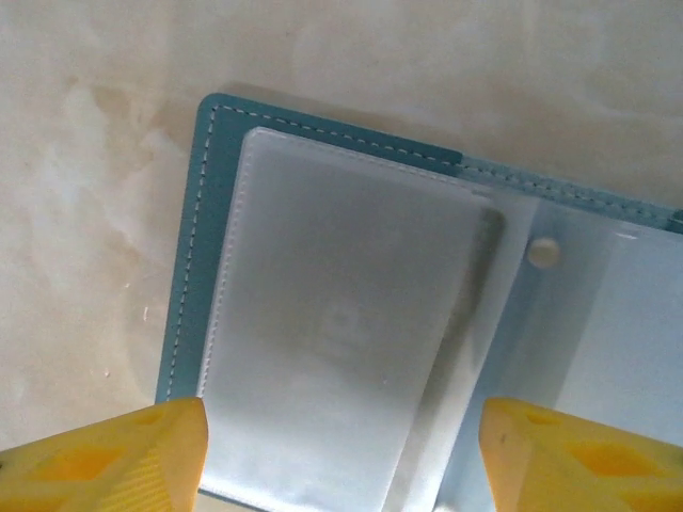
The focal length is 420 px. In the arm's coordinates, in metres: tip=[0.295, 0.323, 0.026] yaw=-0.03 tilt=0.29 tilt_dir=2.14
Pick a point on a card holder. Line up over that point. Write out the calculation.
Card holder: at (352, 341)
Where the gripper would land: (348, 403)
Gap right in the image ≈ 0.001 m
Gap up in the image ≈ 0.016 m
Image right, in the arm's axes = (cos(yaw), sin(yaw)) = (cos(-0.03), sin(-0.03)) = (1.000, -0.030)
Image up, in the arm's axes = (-sin(yaw), cos(yaw)) = (0.030, 1.000)
Move = gap right × image right + gap up × image up = 0.001 × (1.000, -0.030) + 0.016 × (0.030, 1.000) = (0.001, 0.016) m
New position = tip + move = (0.295, 0.323) + (0.001, 0.016) = (0.296, 0.339) m
Distance to move = √(0.001² + 0.016²) = 0.016 m
Lined up already (within 0.02 m)? 0.016 < 0.02, so yes
